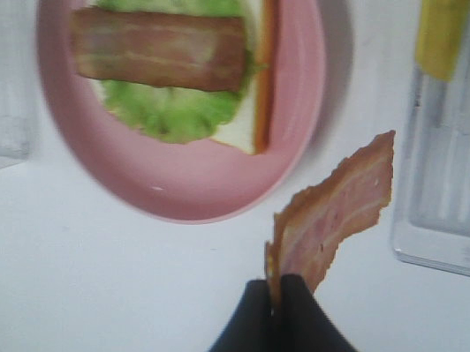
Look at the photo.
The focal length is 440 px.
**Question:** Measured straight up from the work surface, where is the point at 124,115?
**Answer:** 3.7 centimetres

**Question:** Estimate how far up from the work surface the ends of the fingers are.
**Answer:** 18.8 centimetres

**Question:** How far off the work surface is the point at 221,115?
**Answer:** 3.1 centimetres

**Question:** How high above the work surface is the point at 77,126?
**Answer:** 2.5 centimetres

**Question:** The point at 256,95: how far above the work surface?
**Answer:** 2.8 centimetres

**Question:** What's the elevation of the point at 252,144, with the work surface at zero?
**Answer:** 2.7 centimetres

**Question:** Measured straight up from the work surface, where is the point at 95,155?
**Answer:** 2.4 centimetres

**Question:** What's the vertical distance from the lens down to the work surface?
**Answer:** 28.8 centimetres

